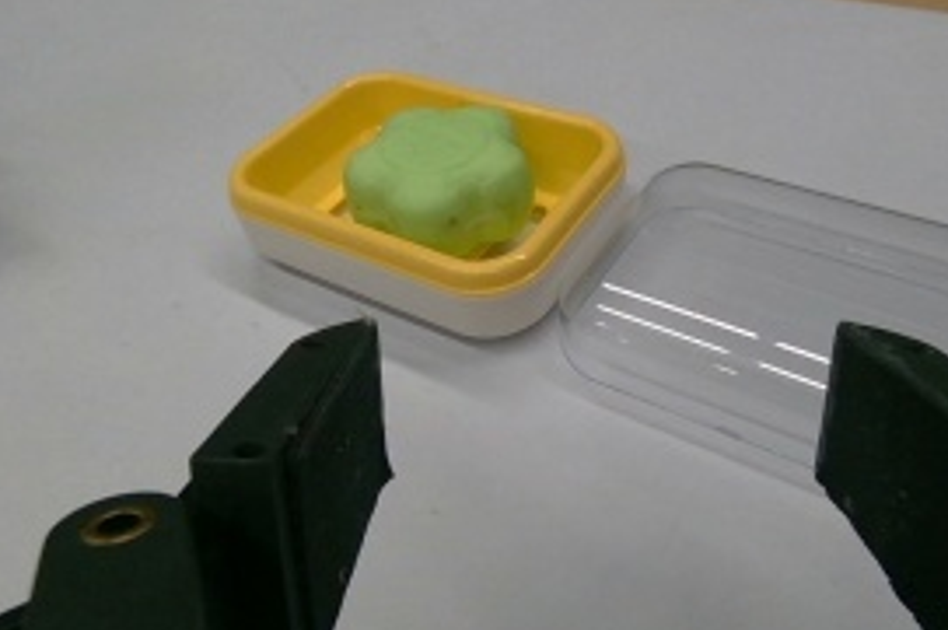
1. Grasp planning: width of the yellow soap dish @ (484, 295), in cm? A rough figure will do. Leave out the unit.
14
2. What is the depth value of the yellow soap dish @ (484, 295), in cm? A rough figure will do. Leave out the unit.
23
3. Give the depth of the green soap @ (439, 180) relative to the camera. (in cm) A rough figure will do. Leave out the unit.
25
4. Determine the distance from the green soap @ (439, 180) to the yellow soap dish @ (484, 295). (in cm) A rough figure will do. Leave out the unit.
4
